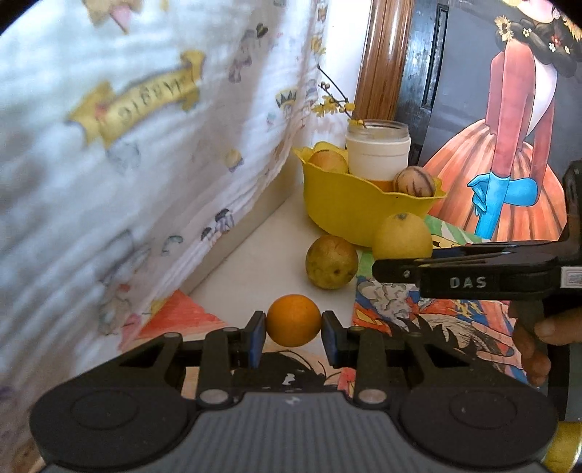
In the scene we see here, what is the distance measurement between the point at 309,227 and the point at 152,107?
287 mm

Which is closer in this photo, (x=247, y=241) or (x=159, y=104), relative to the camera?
(x=159, y=104)

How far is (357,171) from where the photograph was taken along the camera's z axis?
0.31 meters

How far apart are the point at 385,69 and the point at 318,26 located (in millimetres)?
193

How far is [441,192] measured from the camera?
308 millimetres

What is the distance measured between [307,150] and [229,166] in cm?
17.5

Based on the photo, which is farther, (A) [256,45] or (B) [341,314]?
(B) [341,314]

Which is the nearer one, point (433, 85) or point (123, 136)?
point (123, 136)

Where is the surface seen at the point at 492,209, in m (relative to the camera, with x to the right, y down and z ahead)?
(0.568, -0.121, 0.606)

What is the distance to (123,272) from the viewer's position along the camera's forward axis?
100 mm

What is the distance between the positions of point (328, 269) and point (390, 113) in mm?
337

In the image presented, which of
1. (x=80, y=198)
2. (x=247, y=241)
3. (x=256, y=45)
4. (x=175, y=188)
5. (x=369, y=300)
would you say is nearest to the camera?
(x=80, y=198)

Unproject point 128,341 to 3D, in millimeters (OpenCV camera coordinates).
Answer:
(-93, 51, 126)

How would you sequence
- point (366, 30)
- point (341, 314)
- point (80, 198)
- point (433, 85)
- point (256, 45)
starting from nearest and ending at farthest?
point (80, 198), point (256, 45), point (341, 314), point (366, 30), point (433, 85)

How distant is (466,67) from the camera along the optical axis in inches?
17.74

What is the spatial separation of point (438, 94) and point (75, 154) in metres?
0.72

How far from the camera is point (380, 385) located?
0.06 metres

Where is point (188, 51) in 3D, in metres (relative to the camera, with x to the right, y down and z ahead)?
(-0.044, -0.084, 0.083)

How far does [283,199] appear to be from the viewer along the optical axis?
0.40 meters

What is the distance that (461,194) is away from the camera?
62.1cm

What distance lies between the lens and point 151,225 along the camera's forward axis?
11.1 cm

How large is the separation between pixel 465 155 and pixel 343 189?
521 millimetres

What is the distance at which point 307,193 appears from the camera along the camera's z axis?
13.12 inches
